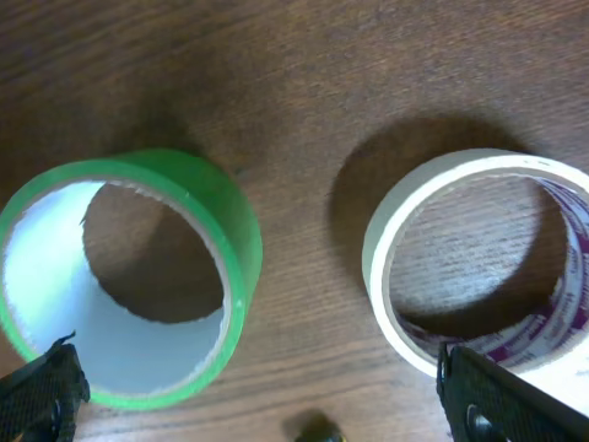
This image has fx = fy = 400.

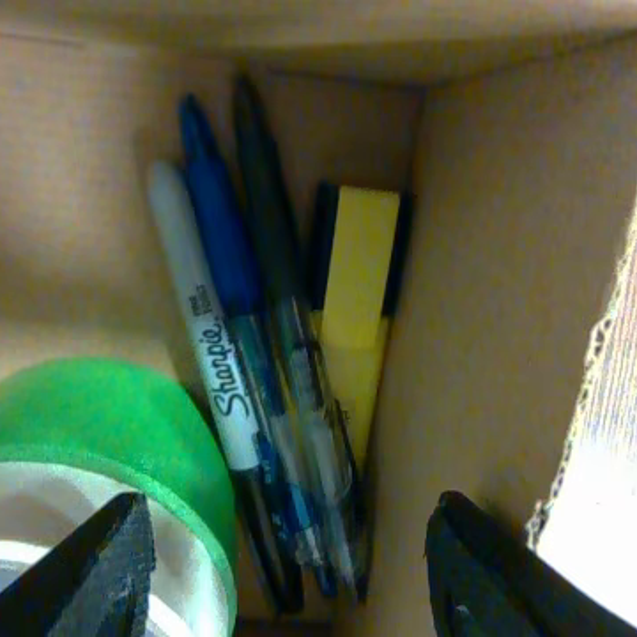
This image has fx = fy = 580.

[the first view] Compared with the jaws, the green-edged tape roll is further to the left in the image.
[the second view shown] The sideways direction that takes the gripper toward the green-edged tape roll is left.
